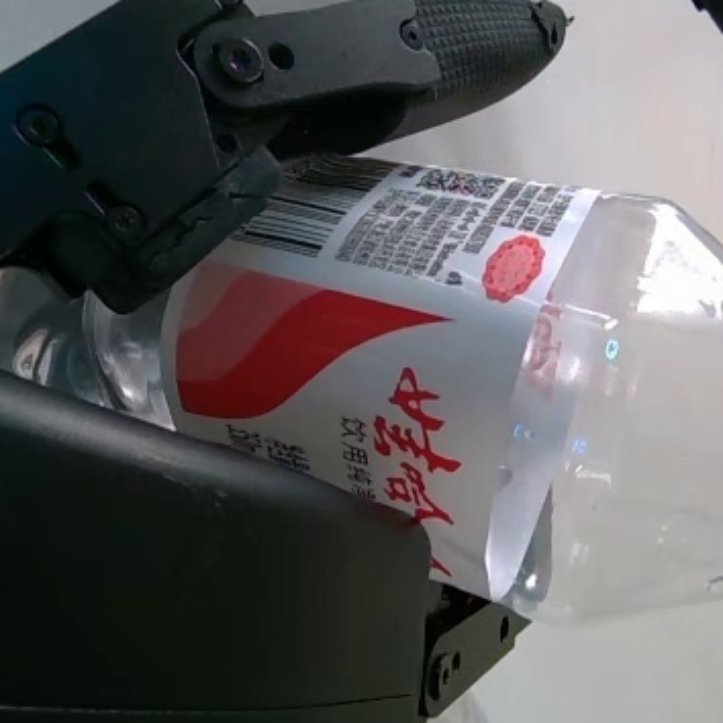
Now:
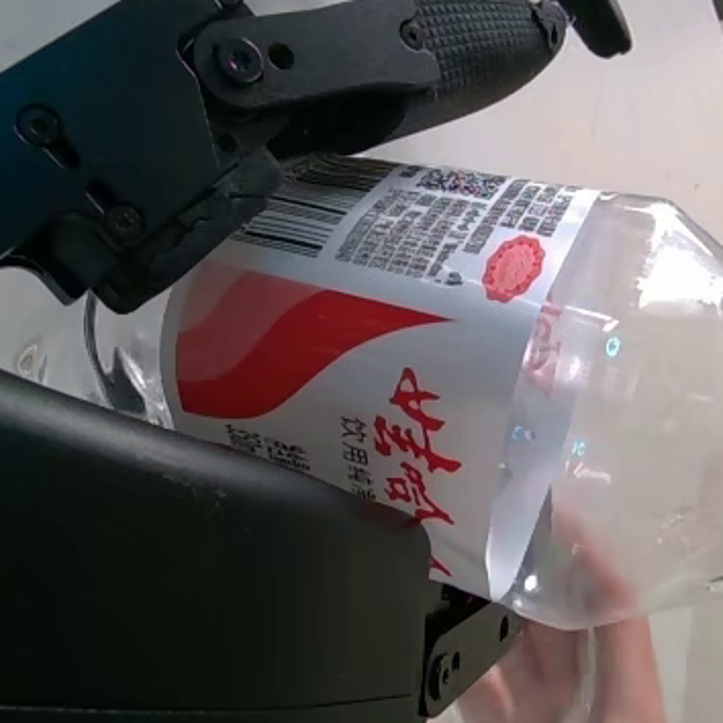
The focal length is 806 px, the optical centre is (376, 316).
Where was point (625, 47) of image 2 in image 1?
out of view
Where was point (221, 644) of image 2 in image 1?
on the gripper
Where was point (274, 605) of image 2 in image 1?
on the gripper
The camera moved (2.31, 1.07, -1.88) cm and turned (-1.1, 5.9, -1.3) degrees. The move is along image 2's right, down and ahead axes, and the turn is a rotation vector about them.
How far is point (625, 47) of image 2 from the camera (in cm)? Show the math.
In image 1: out of view, so can't triangulate
Depth by eye ≈ 35.7 cm
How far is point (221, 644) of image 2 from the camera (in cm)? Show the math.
In image 1: it moves with the camera, so can't triangulate
Depth by eye ≈ 6.7 cm
